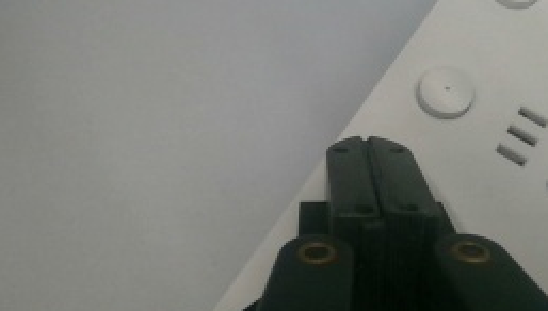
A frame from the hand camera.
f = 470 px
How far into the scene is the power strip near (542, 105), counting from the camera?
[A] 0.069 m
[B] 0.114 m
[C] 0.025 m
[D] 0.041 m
[B]
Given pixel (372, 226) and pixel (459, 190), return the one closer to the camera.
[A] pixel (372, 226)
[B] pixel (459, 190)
[A]
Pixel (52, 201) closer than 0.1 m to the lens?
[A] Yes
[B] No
[B]
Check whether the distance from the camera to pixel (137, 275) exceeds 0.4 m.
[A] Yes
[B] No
[B]
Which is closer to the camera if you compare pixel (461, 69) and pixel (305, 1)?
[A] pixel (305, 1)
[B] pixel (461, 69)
[B]
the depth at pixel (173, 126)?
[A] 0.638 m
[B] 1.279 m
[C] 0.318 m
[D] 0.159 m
[D]
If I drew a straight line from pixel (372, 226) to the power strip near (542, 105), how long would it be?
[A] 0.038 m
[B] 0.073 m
[B]
